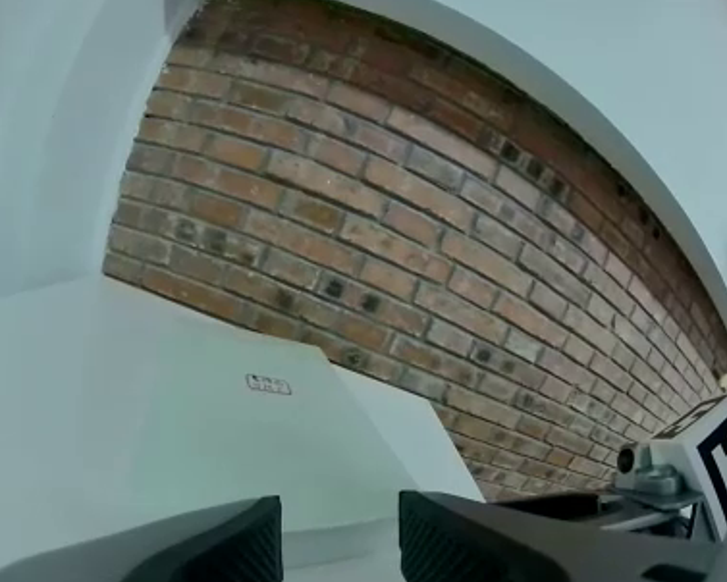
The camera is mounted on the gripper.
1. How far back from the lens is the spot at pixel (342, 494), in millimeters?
I'd estimate 183 millimeters.
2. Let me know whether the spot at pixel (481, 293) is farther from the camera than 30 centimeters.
Yes
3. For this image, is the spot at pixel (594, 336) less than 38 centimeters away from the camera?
No
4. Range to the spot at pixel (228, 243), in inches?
Roughly 21.1 inches from the viewpoint.
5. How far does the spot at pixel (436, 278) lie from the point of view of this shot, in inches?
I'd say 23.5 inches.
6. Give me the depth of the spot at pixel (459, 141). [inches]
Roughly 22.3 inches from the viewpoint.
